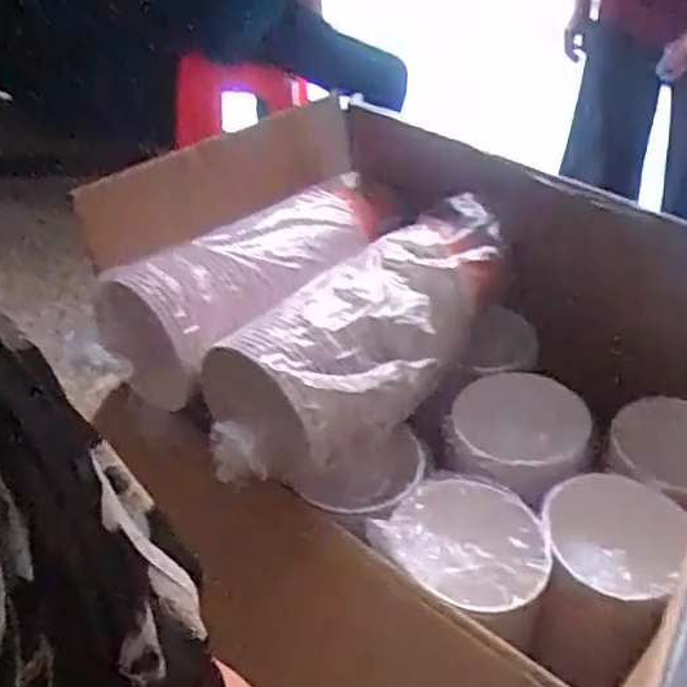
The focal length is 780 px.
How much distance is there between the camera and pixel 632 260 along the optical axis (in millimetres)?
947

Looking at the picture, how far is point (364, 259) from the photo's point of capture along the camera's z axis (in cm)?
87.8

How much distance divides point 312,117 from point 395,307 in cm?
45.5

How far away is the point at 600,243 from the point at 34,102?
2.108ft

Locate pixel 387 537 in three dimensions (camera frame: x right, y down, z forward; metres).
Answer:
(0.044, 0.196, 0.792)

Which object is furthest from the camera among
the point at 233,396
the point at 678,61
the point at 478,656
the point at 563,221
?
the point at 678,61

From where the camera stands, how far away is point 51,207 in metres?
0.82

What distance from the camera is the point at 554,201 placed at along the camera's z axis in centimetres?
92.9

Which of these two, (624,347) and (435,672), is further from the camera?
(624,347)

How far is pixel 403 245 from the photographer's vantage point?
89.3cm

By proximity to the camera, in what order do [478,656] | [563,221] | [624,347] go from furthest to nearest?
[624,347] > [563,221] > [478,656]

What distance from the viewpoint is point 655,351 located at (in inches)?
42.47

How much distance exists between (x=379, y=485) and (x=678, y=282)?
44.5cm

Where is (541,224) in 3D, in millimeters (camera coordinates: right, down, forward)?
(243, -146, 959)

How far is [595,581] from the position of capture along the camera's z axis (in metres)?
0.80

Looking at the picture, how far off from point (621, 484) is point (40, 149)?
70.8 centimetres

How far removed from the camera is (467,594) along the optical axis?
2.490 ft

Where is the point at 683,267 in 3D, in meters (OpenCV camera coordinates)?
(0.399, -0.089, 0.916)

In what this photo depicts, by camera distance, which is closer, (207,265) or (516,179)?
(207,265)

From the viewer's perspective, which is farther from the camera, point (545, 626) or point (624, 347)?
point (624, 347)

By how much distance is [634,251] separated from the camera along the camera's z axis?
36.66 inches

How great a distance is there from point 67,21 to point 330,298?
13.96 inches

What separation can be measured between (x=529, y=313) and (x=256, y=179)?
0.54 metres
